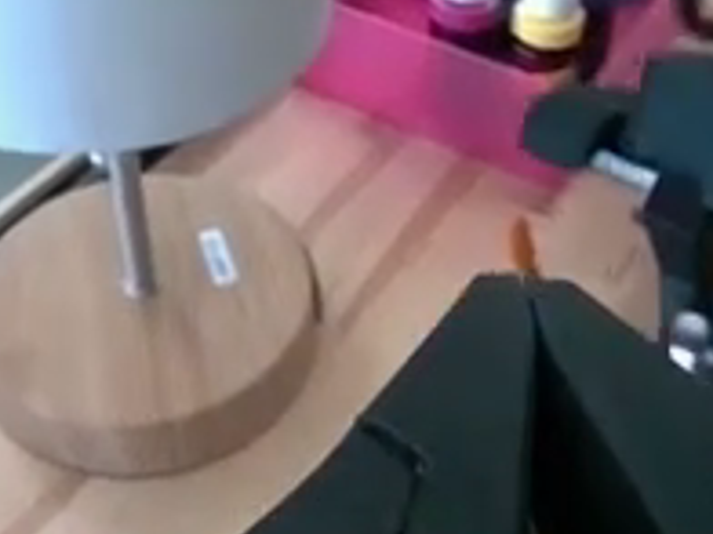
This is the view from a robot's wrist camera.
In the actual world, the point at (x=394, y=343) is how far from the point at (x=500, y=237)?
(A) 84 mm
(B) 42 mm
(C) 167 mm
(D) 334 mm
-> A
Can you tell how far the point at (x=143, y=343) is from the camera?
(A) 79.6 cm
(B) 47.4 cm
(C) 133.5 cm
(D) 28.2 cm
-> B
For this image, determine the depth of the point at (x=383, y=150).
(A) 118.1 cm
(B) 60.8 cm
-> B
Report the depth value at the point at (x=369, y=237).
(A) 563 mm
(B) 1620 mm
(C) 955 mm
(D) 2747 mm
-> A
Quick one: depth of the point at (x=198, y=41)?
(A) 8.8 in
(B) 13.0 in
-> B
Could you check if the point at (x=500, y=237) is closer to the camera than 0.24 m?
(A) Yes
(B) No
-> B
